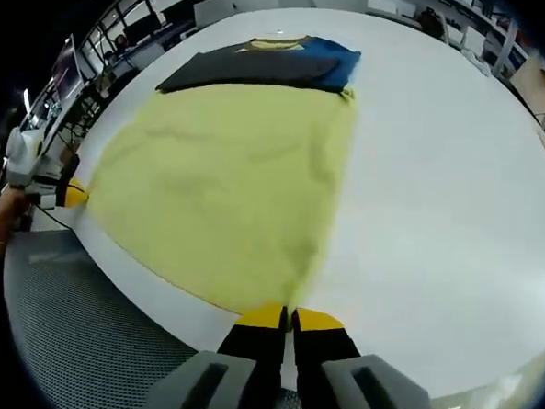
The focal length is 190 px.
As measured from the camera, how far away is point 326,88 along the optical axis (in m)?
0.19

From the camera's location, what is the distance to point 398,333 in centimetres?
9.0

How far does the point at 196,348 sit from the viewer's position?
10.8cm

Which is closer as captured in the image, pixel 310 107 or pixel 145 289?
pixel 145 289

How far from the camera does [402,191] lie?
0.13m

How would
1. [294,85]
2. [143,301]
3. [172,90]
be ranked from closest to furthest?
[143,301]
[294,85]
[172,90]

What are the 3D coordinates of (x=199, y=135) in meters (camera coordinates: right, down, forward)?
(-0.079, -0.075, 0.190)

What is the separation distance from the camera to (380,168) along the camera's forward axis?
14.2 cm

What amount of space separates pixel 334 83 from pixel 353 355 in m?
0.25

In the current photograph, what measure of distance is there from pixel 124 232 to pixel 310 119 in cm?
22.3

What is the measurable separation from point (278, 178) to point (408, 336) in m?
0.16

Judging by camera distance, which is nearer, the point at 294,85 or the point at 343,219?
the point at 343,219

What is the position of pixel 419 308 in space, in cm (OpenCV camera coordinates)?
(10.4, 7.2, 9.3)

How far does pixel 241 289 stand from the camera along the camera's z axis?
0.400ft

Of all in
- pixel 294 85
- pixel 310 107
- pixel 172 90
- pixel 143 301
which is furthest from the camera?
pixel 172 90

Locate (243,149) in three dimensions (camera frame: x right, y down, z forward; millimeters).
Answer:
(-27, -50, 170)

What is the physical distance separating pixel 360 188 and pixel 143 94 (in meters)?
0.46

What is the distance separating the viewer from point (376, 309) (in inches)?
3.98

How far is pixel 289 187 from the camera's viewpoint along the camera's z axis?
14.7 cm

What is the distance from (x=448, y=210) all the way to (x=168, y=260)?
9.57 inches

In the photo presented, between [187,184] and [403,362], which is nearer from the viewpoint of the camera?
[403,362]

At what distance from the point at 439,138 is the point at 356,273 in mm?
183

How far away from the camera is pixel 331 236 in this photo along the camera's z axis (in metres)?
0.13
